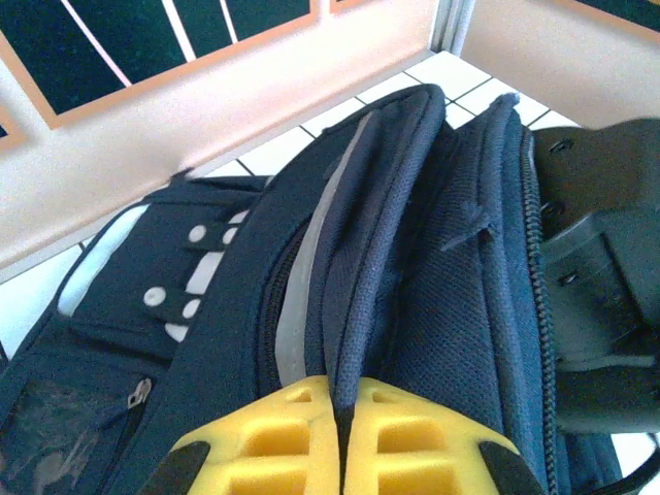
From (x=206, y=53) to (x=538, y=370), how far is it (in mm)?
466

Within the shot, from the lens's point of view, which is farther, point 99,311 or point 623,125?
point 99,311

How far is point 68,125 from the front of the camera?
39.3cm

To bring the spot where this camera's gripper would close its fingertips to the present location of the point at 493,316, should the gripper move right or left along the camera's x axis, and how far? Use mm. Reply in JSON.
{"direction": "right", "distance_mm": 32}

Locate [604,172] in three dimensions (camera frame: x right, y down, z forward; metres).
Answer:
(0.071, -0.020, 0.103)

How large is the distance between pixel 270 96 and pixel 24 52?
0.269 meters

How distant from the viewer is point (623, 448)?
321 millimetres

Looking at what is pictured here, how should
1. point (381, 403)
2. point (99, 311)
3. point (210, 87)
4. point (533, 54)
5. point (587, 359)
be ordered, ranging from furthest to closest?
point (533, 54)
point (210, 87)
point (99, 311)
point (587, 359)
point (381, 403)

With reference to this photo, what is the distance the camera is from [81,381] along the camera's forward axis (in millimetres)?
325

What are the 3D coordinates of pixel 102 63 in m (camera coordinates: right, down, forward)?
(-0.212, -0.176, 0.380)

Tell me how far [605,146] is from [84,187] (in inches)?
18.88

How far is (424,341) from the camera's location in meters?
0.089

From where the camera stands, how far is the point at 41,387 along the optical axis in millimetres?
326

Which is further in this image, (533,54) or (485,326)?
(533,54)

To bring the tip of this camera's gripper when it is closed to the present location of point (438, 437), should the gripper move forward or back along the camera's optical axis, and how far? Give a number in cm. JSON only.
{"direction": "back", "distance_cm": 2.7}

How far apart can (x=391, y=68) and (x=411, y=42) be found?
0.068 meters

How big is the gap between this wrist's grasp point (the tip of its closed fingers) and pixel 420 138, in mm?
68

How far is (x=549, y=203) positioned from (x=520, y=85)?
2.077 ft

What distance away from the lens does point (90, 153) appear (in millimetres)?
424

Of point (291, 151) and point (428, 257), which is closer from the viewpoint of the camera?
point (428, 257)

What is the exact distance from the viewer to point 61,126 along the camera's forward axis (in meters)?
0.390

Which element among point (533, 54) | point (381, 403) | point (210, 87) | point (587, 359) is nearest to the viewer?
point (381, 403)

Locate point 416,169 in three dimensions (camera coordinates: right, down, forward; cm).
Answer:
(2.1, -2.0, 10.0)

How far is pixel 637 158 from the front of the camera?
9.9 cm

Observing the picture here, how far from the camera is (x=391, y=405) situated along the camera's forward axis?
7.6cm

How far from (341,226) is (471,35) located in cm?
69.1

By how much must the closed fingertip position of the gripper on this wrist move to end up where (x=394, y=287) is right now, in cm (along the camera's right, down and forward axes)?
(1.5, -2.5, 0.8)
